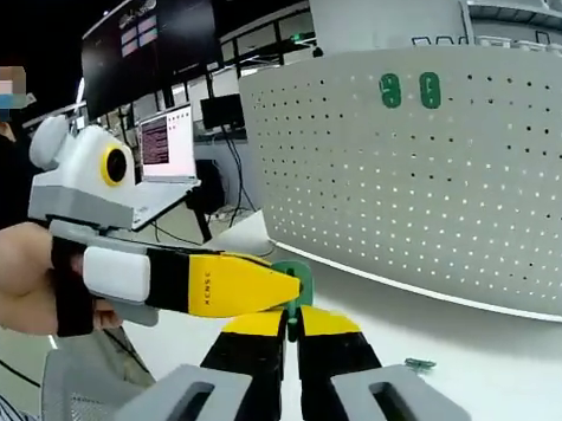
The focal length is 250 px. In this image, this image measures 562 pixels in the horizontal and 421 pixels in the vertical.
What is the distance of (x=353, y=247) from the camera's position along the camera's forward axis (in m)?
0.424

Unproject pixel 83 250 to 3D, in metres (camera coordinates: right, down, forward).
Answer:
(-0.097, 0.022, 0.094)

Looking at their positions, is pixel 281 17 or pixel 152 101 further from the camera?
pixel 152 101

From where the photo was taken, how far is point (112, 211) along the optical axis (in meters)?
0.139

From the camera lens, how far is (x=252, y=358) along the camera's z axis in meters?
0.066

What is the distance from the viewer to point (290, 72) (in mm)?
351

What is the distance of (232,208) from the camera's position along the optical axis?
2741 millimetres

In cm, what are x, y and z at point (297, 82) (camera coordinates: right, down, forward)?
(2.5, -19.9, 35.2)

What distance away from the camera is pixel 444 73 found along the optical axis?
209 millimetres

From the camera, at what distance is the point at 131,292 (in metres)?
0.088

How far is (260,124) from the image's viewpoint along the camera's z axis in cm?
44.7

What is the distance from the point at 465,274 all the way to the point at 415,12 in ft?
9.084

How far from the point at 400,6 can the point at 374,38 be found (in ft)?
1.672

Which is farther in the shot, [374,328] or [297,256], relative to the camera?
[297,256]

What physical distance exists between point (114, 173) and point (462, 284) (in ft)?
1.454

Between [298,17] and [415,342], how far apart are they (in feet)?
13.546

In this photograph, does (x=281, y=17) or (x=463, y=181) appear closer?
(x=463, y=181)

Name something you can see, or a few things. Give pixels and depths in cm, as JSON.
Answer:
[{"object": "white pegboard", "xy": [451, 195], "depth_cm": 26.9}, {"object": "spare green hook", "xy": [419, 364], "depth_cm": 24.0}]
